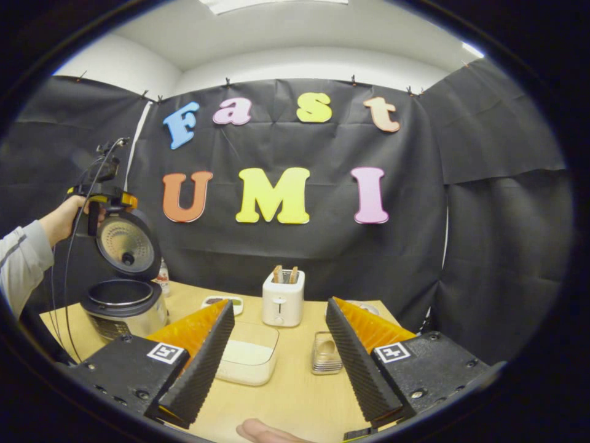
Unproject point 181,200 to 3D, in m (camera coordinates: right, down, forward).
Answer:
(-0.600, -0.132, 0.918)

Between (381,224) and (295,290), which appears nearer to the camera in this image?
(295,290)

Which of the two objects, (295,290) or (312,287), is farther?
(312,287)

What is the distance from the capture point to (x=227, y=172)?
95.6 centimetres

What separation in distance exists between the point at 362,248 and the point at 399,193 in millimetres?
368

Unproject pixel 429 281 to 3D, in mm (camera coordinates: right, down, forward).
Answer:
(751, 361, 850)

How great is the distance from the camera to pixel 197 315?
0.350ft

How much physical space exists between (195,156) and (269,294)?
0.896 m

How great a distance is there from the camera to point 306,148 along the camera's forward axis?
955 mm

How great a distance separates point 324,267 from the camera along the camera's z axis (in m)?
0.903

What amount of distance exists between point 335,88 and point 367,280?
1289 millimetres

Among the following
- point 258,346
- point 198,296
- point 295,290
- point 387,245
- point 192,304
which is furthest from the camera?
point 387,245

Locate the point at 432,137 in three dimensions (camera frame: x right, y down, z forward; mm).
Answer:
(858, -581, 884)

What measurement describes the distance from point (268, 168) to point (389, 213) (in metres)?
0.658

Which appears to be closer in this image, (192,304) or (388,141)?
(192,304)

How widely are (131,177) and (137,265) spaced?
818mm

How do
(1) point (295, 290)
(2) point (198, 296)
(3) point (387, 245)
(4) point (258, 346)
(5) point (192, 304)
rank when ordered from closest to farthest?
1. (4) point (258, 346)
2. (1) point (295, 290)
3. (5) point (192, 304)
4. (2) point (198, 296)
5. (3) point (387, 245)

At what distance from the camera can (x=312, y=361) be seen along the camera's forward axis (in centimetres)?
35.5

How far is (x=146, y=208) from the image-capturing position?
88.5cm

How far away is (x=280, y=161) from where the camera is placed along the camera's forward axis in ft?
3.142

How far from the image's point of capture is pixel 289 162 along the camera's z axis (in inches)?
37.62

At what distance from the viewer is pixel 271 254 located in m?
0.922

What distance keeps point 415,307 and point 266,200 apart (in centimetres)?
105.4
